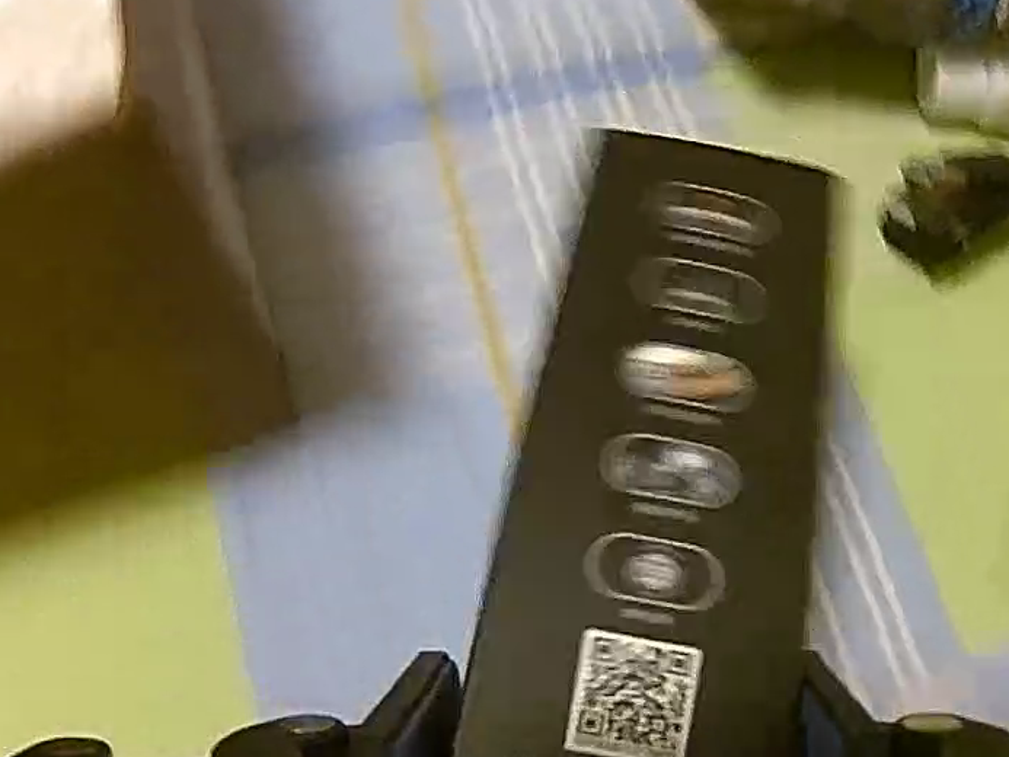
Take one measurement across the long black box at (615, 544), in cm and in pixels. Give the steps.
Real size ≈ 4.0 cm
Edges: (502, 524), (807, 578)
Apparent size = √((807 - 502)² + (578 - 524)²) = 310 px
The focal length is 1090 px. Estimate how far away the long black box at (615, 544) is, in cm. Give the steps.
Distance = focal length × real size / apparent size = 1090 × 4.0 / 310 = 14.1 cm
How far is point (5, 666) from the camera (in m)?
0.210
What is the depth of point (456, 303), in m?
0.255
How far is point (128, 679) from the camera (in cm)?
21.1
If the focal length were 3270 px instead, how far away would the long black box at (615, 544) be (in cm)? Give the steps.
Distance = focal length × real size / apparent size = 3270 × 4.0 / 310 = 42.2 cm
